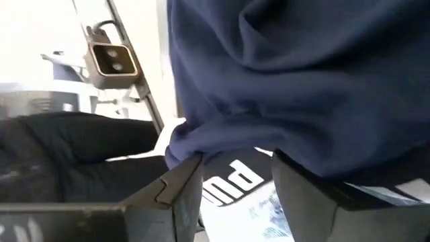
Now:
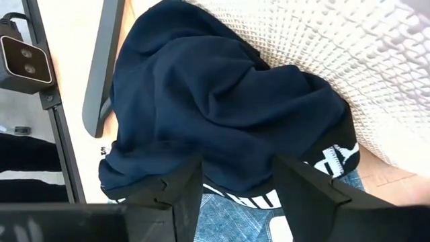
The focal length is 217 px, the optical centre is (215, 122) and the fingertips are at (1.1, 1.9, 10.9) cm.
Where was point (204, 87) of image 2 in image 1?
[230, 8]
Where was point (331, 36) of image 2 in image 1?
out of view
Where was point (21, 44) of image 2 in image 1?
[107, 47]
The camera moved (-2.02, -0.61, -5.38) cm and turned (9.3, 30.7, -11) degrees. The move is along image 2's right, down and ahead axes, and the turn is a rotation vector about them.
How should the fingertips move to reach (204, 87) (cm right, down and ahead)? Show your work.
Same point in image 1: (230, 8)
Lens distortion: small
Corrected for the turn = (230, 8) rotated by (-9.3, -30.7, 11) degrees = (130, 36)
Shift in x = 130 - 204 = -74 px
Pixels from centre = 130 - 215 = -85 px
Depth = (focal length * move right - pixels from centre * move ahead) / shift = (217 * (-2.02) - (-85) * (-5.38)) / (-74) = (-438.34 - 457.3) / (-74) = -895.64 / (-74) = 12.1 cm
Right of the camera = (x - centre x) * depth / focal length = (204 - 215) * 12.1 / 217 = -0.6 cm
Down from the camera = (y - centre y) * depth / focal length = (87 - 122) * 12.1 / 217 = -2.0 cm
From the fingertips = (right, down, depth) - fingertips = (-0.6, -2.0, 12.1) - (1.1, 1.9, 10.9) = (-1.7, -3.9, 1.2) cm
Between the fingers? no
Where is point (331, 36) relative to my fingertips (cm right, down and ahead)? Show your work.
Same point in image 1: out of view, so can't triangulate
Depth ≈ 9.7 cm
Right of the camera = (x - centre x) * depth / focal length = (331 - 215) * 9.7 / 217 = 5.2 cm
Down from the camera = (y - centre y) * depth / focal length = (36 - 122) * 9.7 / 217 = -3.8 cm
From the fingertips = (right, down, depth) - fingertips = (5.2, -3.8, 9.7) - (1.1, 1.9, 10.9) = (4.1, -5.7, -1.2) cm
Between the fingers? no
